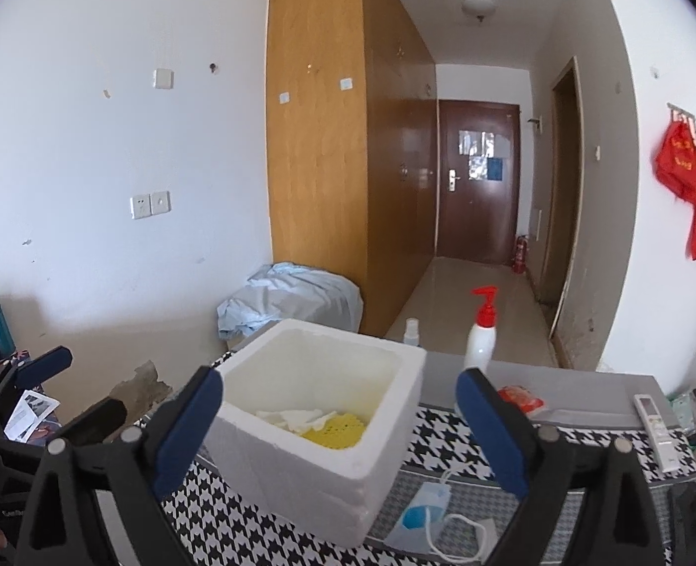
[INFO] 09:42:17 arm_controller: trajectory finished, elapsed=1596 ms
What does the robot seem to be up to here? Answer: It seems to be set up to handle items on a table, with its grippers near an open white foam box.
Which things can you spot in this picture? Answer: I can spot a white foam box, a bottle with a red pump, a small bottle, a face mask, a white remote control, a patterned tablecloth, a wooden cabinet, a door and a fire extinguisher.
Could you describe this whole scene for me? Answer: Dark gripper arms reach over a table with a black-and-white patterned cloth, where an open white foam box sits among several small items. Behind the table are a tall wooden cabinet, white walls and a hallway with a tiled floor. The hallway ends at a closed reddish-brown door with a fire extinguisher nearby.
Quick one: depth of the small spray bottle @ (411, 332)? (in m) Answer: 0.44 m
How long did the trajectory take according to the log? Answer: The log says the trajectory took 1596 ms.
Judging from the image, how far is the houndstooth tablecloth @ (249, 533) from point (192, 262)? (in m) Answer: 1.21 m
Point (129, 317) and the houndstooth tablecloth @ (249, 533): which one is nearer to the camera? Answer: the houndstooth tablecloth @ (249, 533)
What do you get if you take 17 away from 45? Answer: Taking 17 away from 45 leaves 28.
